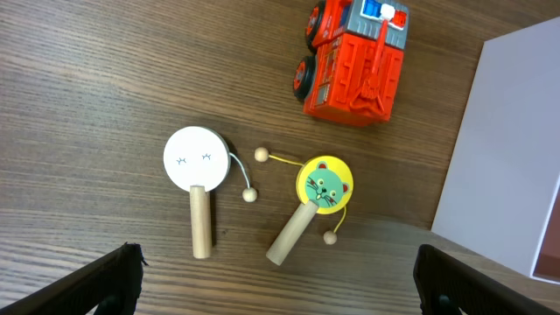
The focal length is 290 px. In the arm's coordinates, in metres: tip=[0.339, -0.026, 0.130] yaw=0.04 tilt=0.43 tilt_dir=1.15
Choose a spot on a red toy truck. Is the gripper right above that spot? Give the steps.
Red toy truck: at (356, 30)
Spot straight below the gripper: (246, 187)
Offset right in the picture ≈ 0.062 m
Offset up in the picture ≈ 0.107 m
Picture right, in the arm's axes = (cos(yaw), sin(yaw)) = (cos(0.04), sin(0.04)) = (0.999, 0.040)
Picture up, in the arm's axes = (-sin(yaw), cos(yaw)) = (-0.040, 0.999)
Move = offset right × picture right + offset up × picture up = 0.062 × (0.999, 0.040) + 0.107 × (-0.040, 0.999) = (0.058, 0.109) m
New position = tip + move = (0.339, -0.026) + (0.058, 0.109) = (0.397, 0.083) m
Distance to move = √(0.058² + 0.109²) = 0.123 m
Lined up (within 0.02 m)? 0.123 ≥ 0.02, so no
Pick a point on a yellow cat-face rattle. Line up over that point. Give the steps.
Yellow cat-face rattle: at (324, 180)
Spot straight below the gripper: (246, 187)
Offset right in the picture ≈ 0.065 m
Offset up in the picture ≈ 0.004 m
Picture right, in the arm's axes = (cos(yaw), sin(yaw)) = (cos(0.04), sin(0.04)) = (0.999, 0.040)
Picture up, in the arm's axes = (-sin(yaw), cos(yaw)) = (-0.040, 0.999)
Move = offset right × picture right + offset up × picture up = 0.065 × (0.999, 0.040) + 0.004 × (-0.040, 0.999) = (0.065, 0.007) m
New position = tip + move = (0.339, -0.026) + (0.065, 0.007) = (0.404, -0.019) m
Distance to move = √(0.065² + 0.007²) = 0.065 m
Already lined up (within 0.02 m)? 0.065 ≥ 0.02, so no
